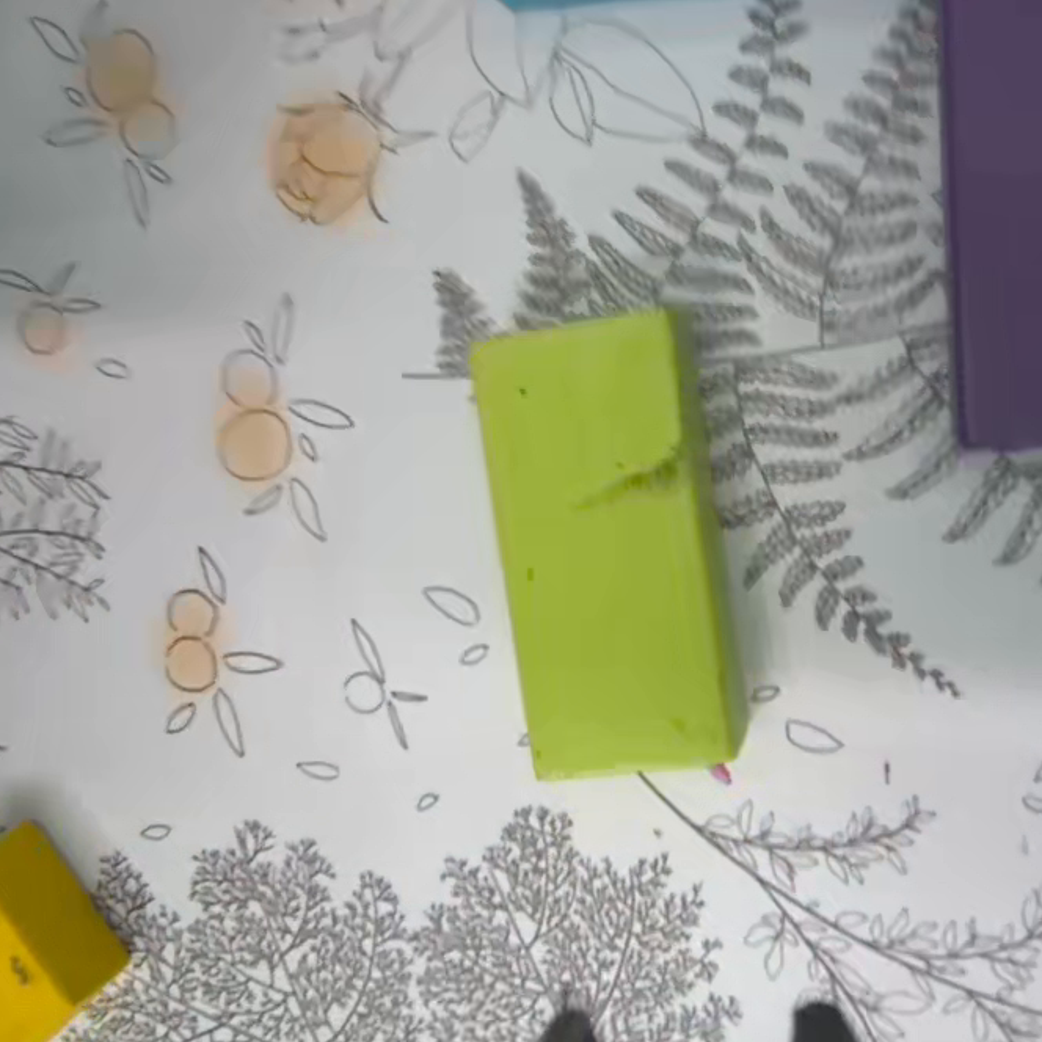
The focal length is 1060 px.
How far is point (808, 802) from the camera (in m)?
0.162
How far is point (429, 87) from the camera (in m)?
0.167
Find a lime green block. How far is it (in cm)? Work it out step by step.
Position in the image: (587, 393)
Endpoints: (503, 565), (717, 532)
Span in pixels = sqrt((717 - 503)**2 + (565 - 532)**2) = 217 px
Real span ~ 3.2 cm
Depth = focal length * real span / span in pixels = 1060 * 3.2 / 217 = 15.6 cm
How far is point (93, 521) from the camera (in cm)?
18.3
